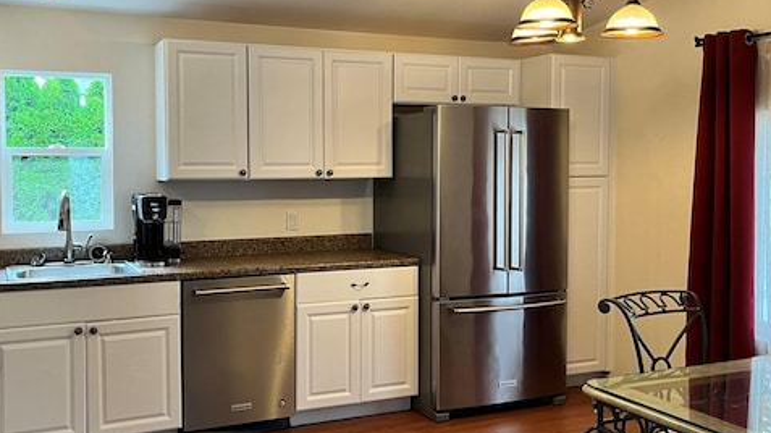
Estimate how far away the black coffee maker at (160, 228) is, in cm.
390.6
